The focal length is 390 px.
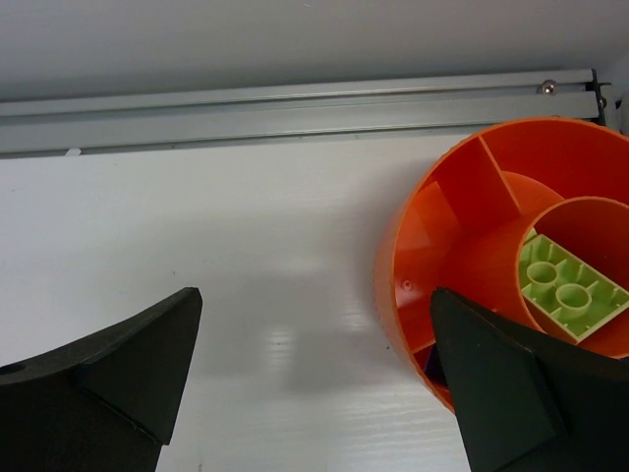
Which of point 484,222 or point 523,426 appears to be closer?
point 523,426

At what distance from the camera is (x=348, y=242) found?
0.264 meters

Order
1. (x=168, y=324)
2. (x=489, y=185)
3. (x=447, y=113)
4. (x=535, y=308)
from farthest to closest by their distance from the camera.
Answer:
(x=447, y=113)
(x=489, y=185)
(x=535, y=308)
(x=168, y=324)

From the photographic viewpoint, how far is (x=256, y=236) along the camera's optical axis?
264 mm

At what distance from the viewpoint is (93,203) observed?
0.268m

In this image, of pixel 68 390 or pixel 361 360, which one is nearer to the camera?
pixel 68 390

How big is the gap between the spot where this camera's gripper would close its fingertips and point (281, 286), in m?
0.114

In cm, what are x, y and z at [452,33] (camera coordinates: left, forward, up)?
(-9.2, 26.8, 14.5)

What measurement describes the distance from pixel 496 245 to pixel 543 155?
76 millimetres

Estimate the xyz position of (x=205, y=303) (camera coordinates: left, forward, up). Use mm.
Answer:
(77, 258, -42)

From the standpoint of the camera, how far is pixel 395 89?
29.9 centimetres

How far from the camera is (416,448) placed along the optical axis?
245mm

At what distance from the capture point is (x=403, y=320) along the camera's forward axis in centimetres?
23.4

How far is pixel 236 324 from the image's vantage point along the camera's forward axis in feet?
0.840

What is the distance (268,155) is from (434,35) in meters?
0.144

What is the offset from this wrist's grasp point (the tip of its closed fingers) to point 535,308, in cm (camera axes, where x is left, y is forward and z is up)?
(-9.5, 1.7, -0.8)

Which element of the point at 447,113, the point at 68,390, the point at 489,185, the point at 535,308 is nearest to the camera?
the point at 68,390

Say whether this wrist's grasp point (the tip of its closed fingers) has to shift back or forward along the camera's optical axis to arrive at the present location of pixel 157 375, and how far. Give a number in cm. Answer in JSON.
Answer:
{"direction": "back", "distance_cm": 4.0}

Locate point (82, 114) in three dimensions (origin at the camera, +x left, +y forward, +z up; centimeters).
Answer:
(18.6, 29.6, 9.8)

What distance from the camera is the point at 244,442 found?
246 millimetres

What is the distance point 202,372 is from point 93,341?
17.3cm

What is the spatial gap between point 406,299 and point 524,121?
117 millimetres

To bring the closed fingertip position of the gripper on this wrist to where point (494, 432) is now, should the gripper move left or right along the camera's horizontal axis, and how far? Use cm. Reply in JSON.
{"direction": "right", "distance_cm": 4.6}

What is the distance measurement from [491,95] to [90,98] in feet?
1.026

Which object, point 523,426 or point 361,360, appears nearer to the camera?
point 523,426

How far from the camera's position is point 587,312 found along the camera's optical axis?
0.526 feet

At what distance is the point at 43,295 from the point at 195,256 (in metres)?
0.105
